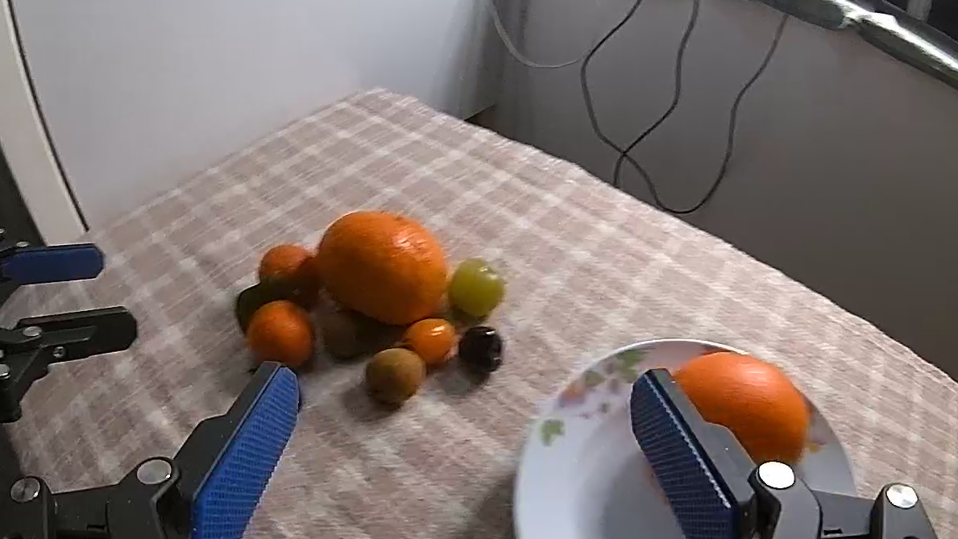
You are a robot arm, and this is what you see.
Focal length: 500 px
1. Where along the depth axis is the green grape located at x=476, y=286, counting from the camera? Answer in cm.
28.1 cm
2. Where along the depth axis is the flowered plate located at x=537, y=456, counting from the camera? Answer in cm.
19.3 cm
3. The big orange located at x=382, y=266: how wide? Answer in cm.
7.3 cm
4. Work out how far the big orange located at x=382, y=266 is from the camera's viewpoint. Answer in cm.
24.7 cm
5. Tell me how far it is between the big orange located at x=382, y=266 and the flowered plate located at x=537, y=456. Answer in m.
0.119 m
